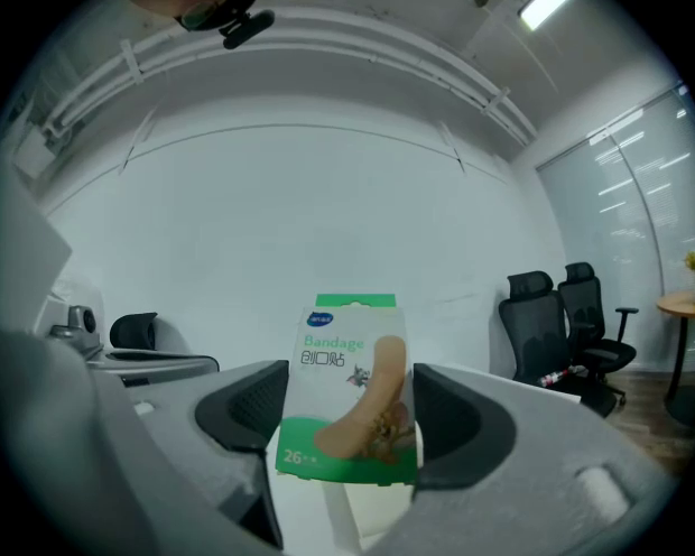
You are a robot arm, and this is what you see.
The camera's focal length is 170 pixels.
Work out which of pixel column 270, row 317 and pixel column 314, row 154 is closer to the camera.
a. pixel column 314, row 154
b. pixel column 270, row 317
b.
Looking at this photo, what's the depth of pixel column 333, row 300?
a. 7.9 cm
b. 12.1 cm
b.
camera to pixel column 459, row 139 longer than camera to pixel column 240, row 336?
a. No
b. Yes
b.
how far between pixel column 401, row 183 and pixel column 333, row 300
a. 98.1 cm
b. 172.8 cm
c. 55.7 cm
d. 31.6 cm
a.
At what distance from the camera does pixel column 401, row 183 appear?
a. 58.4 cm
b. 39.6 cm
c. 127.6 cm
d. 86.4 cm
d.
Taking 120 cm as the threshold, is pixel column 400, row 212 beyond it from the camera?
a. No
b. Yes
a.
